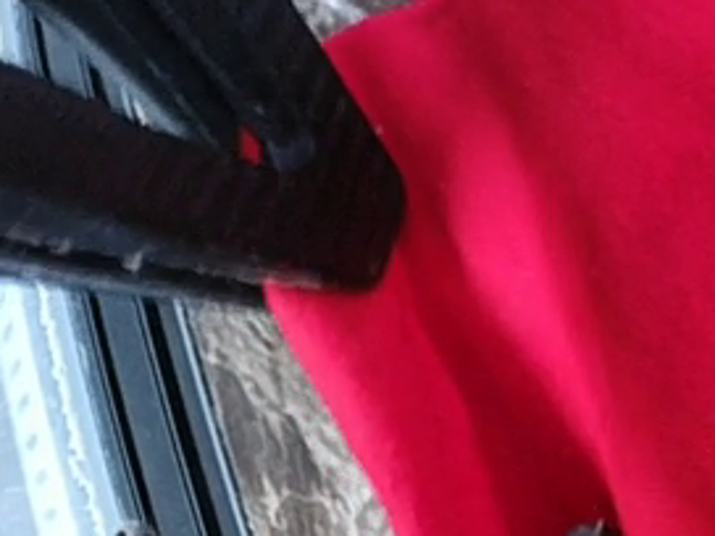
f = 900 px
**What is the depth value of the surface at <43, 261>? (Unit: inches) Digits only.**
3.2

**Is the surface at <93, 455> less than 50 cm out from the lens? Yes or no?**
Yes.

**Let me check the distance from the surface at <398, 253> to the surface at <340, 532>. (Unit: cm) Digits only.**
5.1

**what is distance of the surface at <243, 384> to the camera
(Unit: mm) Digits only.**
148

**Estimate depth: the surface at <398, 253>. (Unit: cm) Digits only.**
9.9

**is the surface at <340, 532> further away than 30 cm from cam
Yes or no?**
No.

